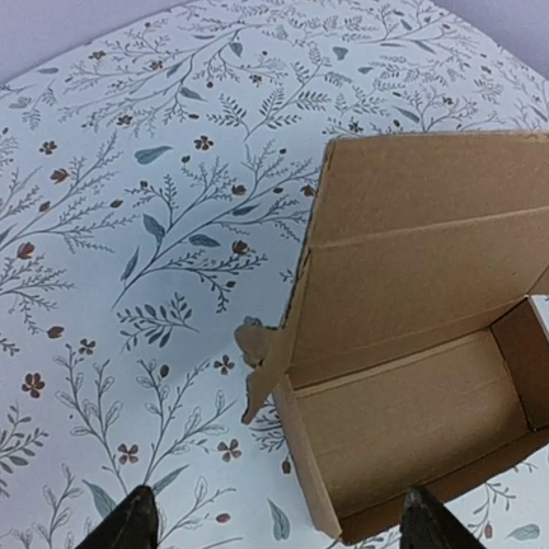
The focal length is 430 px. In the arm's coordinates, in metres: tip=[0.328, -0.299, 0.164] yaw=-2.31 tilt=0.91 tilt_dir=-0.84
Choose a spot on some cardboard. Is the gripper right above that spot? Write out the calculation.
Cardboard: at (408, 366)
Spot straight below the gripper: (245, 499)
Offset right in the picture: about 0.105 m
Offset up in the picture: about 0.085 m
Picture right, in the arm's axes = (cos(yaw), sin(yaw)) = (cos(-2.31), sin(-2.31)) = (-0.674, -0.739)
Picture up, in the arm's axes = (-sin(yaw), cos(yaw)) = (0.739, -0.674)
Move = offset right * picture right + offset up * picture up = 0.105 * (-0.674, -0.739) + 0.085 * (0.739, -0.674) = (-0.008, -0.135) m
Goal = tip + move = (0.328, -0.299) + (-0.008, -0.135) = (0.320, -0.434) m
Length of the move = sqrt((-0.008)^2 + (-0.135)^2) = 0.135 m
Lined up (within 0.02 m)? 0.135 >= 0.02, so no
